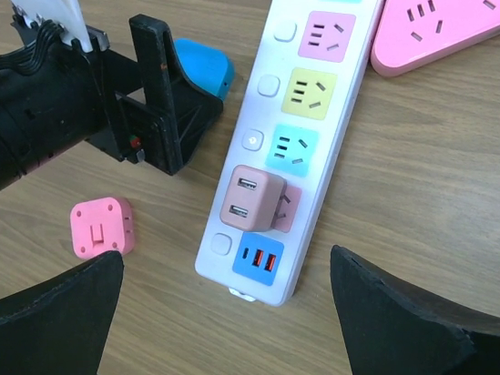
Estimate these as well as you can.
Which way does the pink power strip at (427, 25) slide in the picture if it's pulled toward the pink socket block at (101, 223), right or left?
left
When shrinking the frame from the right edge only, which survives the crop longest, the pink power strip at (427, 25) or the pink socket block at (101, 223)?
the pink socket block
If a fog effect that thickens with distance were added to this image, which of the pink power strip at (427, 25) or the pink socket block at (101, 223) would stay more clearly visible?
the pink power strip
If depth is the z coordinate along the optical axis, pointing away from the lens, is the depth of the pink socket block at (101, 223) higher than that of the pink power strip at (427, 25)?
yes
